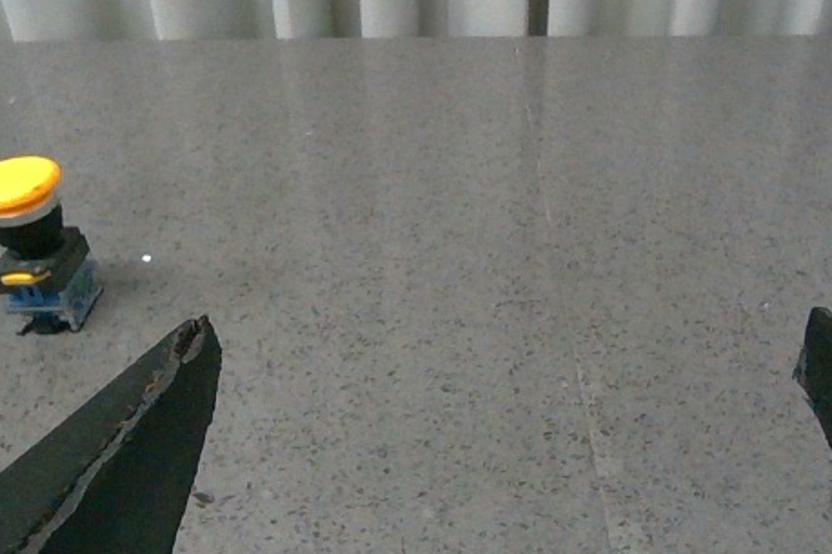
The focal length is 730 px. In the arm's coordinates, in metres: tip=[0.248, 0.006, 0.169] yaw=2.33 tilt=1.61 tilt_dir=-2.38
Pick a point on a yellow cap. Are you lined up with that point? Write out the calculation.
Yellow cap: pixel (6, 187)
Where the gripper would land if lowered straight down: below the image
Offset right in the image ~ -0.192 m
Offset up in the image ~ 0.191 m
Image right, in the arm's axes = (cos(yaw), sin(yaw)) = (cos(2.33), sin(2.33)) = (-0.688, 0.725)
Image up, in the arm's axes = (-sin(yaw), cos(yaw)) = (-0.725, -0.688)
Move = offset right * image right + offset up * image up = -0.192 * (-0.688, 0.725) + 0.191 * (-0.725, -0.688) = (-0.006, -0.271) m
Goal = tip + move = (0.248, 0.006) + (-0.006, -0.271) = (0.242, -0.265) m
Length of the move = sqrt((-0.006)**2 + (-0.271)**2) = 0.271 m
Lined up (within 0.02 m)? 0.271 >= 0.02, so no
